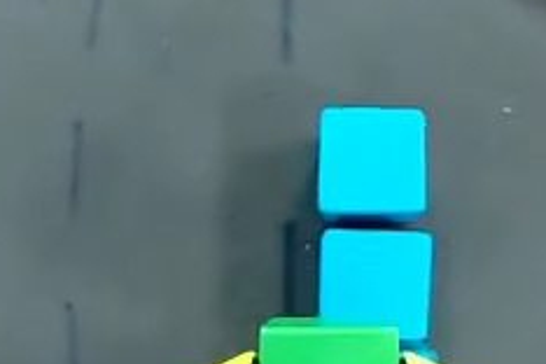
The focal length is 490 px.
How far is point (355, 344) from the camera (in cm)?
10.2
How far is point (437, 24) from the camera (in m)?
0.18
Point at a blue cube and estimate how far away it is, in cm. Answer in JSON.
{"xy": [369, 176], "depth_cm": 13.7}
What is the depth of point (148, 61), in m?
0.18
